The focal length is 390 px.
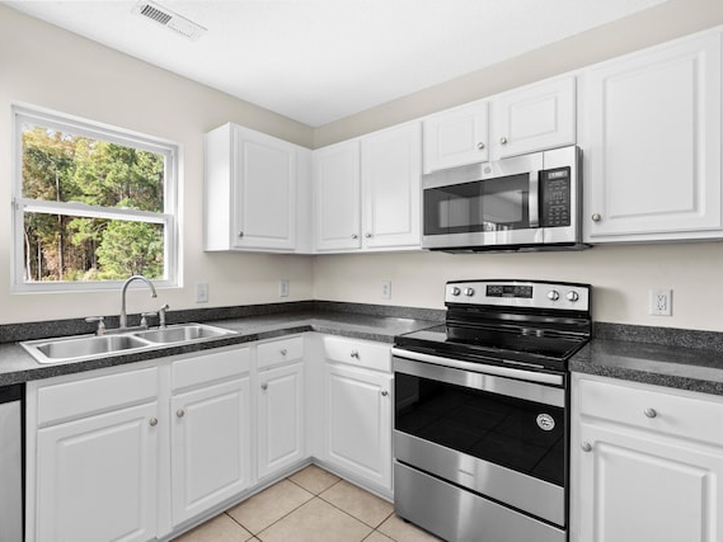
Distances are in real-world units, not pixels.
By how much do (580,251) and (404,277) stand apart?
1.10m

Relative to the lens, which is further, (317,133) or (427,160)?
(317,133)

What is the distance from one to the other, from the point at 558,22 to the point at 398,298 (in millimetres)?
1834

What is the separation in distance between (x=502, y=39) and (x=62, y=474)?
9.44 feet

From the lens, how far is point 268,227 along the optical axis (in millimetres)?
2635

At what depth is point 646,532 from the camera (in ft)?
4.52

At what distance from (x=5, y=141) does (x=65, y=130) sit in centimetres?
32

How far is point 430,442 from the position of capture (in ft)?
6.13

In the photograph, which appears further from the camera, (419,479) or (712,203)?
(419,479)

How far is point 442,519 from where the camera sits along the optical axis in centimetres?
182

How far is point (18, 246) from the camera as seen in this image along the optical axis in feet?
6.19

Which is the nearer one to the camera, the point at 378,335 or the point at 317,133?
the point at 378,335

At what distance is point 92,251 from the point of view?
2.17 metres

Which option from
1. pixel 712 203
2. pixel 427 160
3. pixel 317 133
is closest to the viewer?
pixel 712 203

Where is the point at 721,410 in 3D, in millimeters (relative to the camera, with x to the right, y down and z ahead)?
(1137, 443, 1256)

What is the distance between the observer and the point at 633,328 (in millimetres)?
1911

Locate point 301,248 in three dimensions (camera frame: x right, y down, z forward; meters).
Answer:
(-0.45, -0.17, 2.87)

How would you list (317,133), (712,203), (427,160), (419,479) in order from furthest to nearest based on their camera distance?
(317,133) → (427,160) → (419,479) → (712,203)

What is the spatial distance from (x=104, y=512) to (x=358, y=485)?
4.20ft

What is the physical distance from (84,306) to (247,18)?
1.72 m

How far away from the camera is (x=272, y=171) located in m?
2.65

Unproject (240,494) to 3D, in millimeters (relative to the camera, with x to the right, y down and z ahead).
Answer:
(-657, 1213, 2075)

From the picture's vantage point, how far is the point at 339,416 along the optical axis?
2310 millimetres
